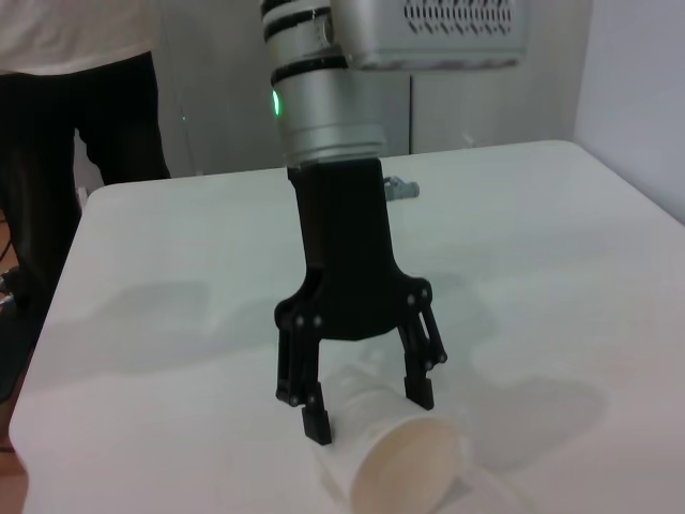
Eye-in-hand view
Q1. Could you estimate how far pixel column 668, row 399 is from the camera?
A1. Pixel column 668, row 399 sits about 46.2 cm away.

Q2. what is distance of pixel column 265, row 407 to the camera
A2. Estimated at 45.6 cm.

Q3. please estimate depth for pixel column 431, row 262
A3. Maybe 60.8 cm.

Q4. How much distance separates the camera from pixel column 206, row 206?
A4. The camera is 70.3 cm from pixel column 206, row 206.

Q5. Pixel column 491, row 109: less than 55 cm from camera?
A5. No.

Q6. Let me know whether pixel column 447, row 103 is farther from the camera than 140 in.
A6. No.

